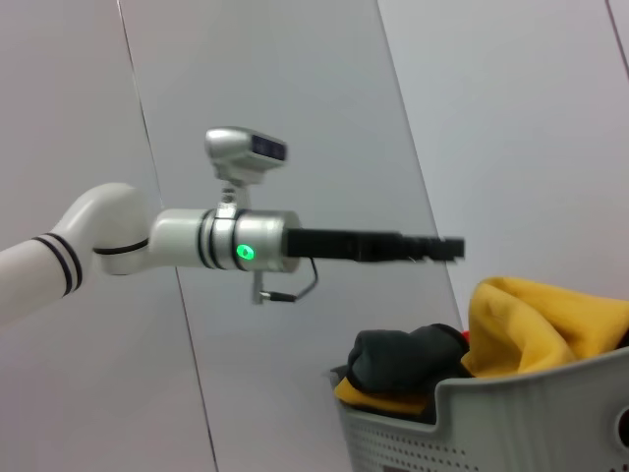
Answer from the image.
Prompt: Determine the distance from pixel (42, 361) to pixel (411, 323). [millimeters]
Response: 468 millimeters

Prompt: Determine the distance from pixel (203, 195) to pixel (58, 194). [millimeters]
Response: 171 millimeters

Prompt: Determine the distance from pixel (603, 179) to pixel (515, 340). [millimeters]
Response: 219 millimeters

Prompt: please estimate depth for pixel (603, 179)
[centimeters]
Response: 60.0 centimeters

